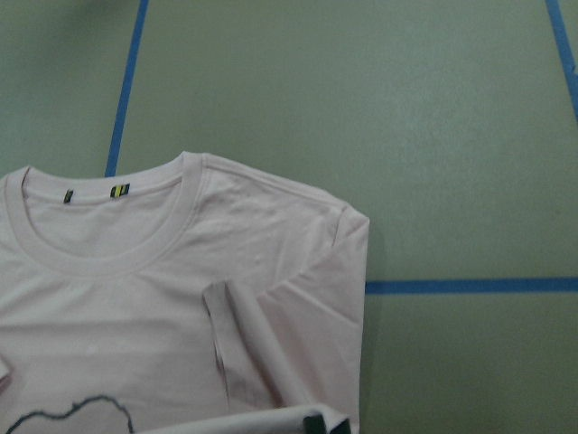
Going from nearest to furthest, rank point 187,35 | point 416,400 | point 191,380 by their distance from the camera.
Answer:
point 416,400 < point 191,380 < point 187,35

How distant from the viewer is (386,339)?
290 millimetres

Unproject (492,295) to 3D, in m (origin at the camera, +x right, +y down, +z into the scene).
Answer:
(0.141, 0.055, 0.290)

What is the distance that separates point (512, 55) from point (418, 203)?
162 mm

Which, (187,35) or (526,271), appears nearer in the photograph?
(526,271)

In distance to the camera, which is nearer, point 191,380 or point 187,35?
point 191,380

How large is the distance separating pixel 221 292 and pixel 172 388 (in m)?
0.07

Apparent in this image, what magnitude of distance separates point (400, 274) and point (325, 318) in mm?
64

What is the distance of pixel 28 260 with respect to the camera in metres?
0.35

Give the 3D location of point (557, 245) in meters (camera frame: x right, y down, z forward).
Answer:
(0.190, 0.021, 0.295)

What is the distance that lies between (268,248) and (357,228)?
2.76 inches

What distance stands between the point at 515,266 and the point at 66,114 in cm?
41.9

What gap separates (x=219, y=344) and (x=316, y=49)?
0.28 metres

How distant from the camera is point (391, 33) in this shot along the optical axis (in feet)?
1.27

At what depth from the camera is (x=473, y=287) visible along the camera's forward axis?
294 mm

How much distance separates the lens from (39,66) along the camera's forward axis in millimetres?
443

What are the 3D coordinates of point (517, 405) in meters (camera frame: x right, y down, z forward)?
(0.144, 0.120, 0.264)

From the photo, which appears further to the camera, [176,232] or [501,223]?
[176,232]

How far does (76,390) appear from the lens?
0.31 metres

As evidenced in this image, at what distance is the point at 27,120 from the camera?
0.42 meters

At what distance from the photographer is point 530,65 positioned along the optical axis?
0.35 meters

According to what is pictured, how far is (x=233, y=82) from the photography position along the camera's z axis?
393 mm

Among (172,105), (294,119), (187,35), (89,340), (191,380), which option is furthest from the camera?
(187,35)
